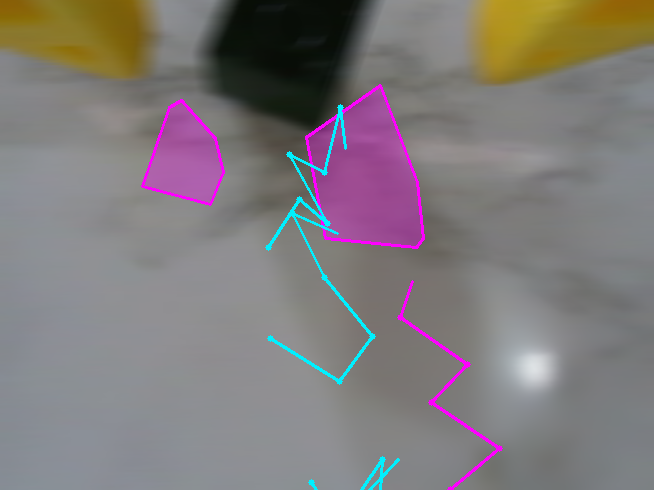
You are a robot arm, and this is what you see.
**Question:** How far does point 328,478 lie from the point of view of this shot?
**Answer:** 0.127 m

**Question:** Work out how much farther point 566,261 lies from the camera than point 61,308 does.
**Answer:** 0.022 m

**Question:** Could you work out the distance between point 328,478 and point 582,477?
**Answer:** 0.068 m

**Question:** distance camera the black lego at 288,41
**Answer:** 0.121 m

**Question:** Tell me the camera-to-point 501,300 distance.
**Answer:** 0.141 m

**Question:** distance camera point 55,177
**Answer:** 0.129 m

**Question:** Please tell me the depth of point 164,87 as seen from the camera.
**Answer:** 0.137 m

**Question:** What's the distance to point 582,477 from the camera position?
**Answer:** 0.137 m

